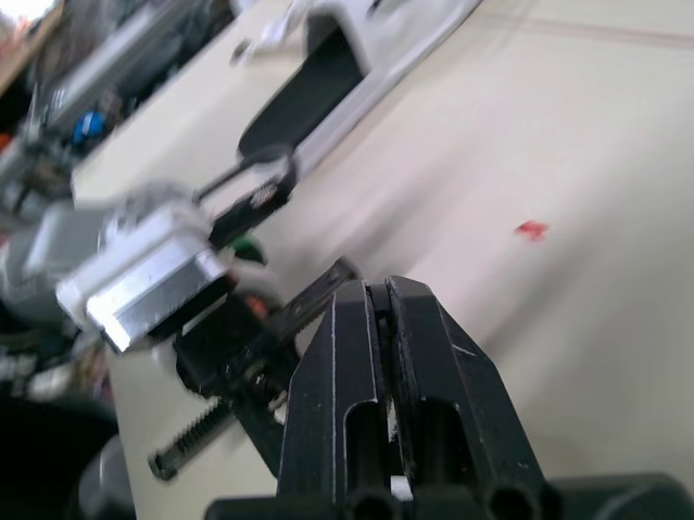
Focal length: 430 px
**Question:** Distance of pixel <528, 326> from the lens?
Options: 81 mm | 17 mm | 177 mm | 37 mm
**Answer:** 177 mm

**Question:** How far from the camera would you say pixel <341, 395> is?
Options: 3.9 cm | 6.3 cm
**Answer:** 6.3 cm

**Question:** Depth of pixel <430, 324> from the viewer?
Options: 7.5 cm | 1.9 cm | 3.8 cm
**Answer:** 7.5 cm

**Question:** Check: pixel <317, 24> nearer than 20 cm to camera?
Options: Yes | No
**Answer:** No

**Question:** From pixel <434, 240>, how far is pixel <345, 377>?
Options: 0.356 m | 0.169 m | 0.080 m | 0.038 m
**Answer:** 0.169 m

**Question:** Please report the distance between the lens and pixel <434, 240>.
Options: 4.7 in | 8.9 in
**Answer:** 8.9 in

